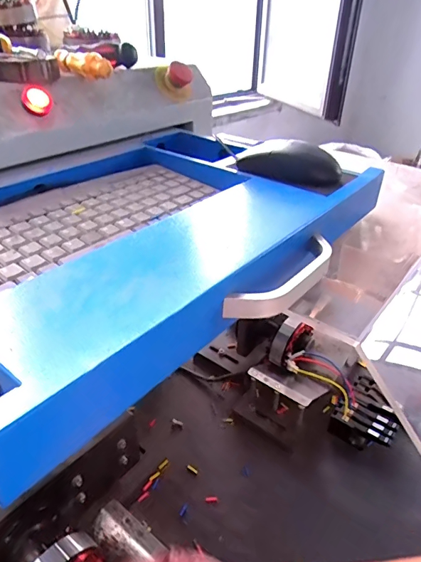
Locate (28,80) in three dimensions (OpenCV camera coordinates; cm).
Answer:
(-20.0, -22.1, 46.1)

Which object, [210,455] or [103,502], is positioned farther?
[210,455]

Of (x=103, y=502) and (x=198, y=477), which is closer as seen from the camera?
(x=103, y=502)

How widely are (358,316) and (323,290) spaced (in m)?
0.099

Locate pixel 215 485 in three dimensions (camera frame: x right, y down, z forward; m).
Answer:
(0.006, 0.265, 0.542)

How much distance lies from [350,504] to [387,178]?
1.294 metres

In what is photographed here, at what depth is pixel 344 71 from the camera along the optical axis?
55.40 inches

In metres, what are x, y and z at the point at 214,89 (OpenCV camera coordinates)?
(0.020, -0.956, 2.093)

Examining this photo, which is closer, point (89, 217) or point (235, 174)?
point (89, 217)

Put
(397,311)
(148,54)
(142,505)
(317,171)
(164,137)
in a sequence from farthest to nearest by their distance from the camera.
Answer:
(397,311) → (148,54) → (164,137) → (142,505) → (317,171)

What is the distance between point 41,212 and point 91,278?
15.9 centimetres

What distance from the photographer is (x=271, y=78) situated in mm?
1735

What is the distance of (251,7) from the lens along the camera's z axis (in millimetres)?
1735

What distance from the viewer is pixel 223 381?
0.692 m

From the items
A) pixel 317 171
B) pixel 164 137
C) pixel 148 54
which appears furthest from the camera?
pixel 148 54

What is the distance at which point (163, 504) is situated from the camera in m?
0.521

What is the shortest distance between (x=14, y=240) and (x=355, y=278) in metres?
1.513

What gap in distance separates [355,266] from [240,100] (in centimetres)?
83.9

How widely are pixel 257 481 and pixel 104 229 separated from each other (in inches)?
14.81

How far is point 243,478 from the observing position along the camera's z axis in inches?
21.45

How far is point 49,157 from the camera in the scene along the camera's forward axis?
467 millimetres

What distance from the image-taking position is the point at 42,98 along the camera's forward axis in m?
0.455

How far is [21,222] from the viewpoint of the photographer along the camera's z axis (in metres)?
0.382
